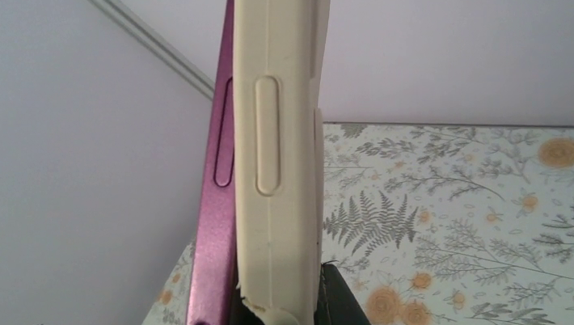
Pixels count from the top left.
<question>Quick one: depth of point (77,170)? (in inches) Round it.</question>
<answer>roughly 26 inches</answer>
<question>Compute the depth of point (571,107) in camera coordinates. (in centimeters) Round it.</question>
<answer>roughly 36 centimeters</answer>
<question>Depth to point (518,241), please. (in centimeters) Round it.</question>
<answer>roughly 35 centimeters</answer>
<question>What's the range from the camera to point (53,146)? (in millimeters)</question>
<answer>roughly 630 millimeters</answer>
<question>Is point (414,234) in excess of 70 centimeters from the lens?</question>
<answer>no</answer>
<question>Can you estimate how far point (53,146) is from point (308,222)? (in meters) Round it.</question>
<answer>roughly 0.71 meters</answer>
